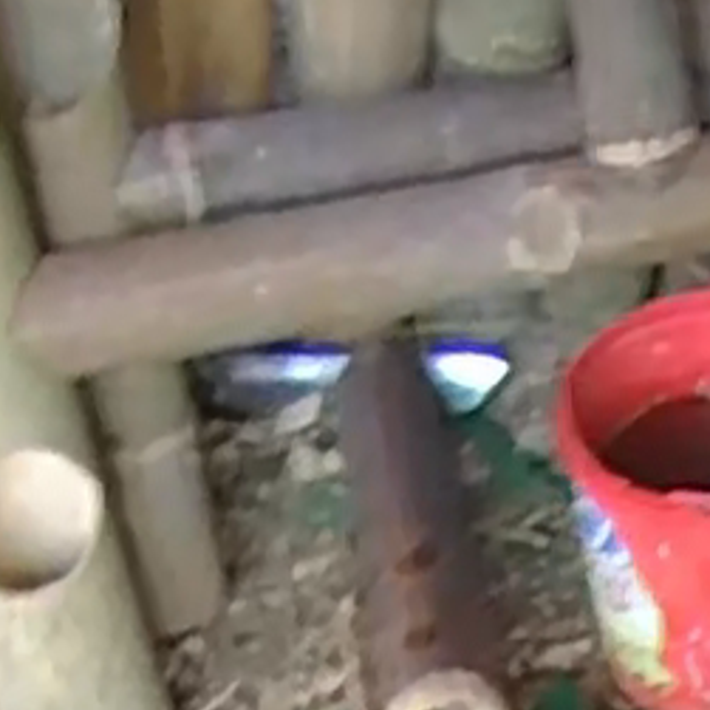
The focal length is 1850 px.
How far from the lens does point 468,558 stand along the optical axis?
96.7cm

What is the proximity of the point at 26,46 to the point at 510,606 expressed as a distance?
1.155 feet

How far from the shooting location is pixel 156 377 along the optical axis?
2.763 ft

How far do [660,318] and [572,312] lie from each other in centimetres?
18.8

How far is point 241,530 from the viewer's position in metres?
0.982

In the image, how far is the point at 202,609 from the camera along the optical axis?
3.032 ft

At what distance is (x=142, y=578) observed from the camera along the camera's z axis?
2.920 feet

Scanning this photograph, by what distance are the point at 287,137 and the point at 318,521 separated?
22.9 centimetres

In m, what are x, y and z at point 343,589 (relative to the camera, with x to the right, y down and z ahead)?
(-0.006, 0.118, 0.933)

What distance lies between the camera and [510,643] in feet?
2.951

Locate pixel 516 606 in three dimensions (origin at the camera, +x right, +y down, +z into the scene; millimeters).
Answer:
(81, 127, 929)

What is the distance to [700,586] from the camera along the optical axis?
2.521ft

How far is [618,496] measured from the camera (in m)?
0.759

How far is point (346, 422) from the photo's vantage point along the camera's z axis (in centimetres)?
103.2

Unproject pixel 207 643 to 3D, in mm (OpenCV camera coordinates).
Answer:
(-72, 142, 916)

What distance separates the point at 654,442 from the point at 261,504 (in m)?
0.231
